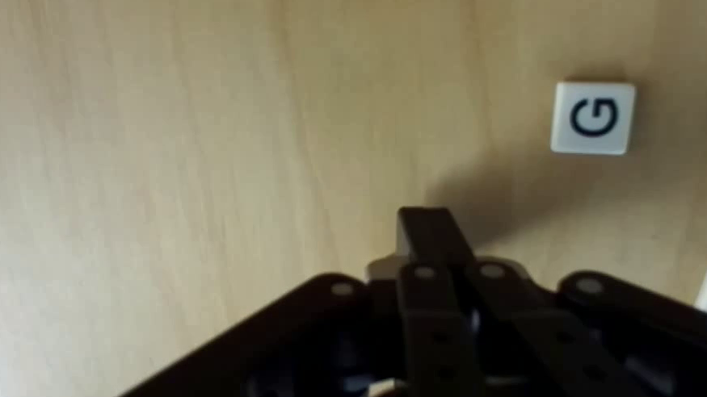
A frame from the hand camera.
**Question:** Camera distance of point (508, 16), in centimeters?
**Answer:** It's about 15.4 cm away.

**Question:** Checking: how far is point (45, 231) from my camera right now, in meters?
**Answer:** Close to 0.193 m.

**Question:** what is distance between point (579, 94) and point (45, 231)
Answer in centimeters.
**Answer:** About 17.0 cm, straight-line.

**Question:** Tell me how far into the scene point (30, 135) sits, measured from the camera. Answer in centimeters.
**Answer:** 18.3 cm.

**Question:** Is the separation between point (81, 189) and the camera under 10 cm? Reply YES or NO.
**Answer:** NO

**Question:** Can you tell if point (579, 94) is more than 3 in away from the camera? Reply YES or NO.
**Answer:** YES

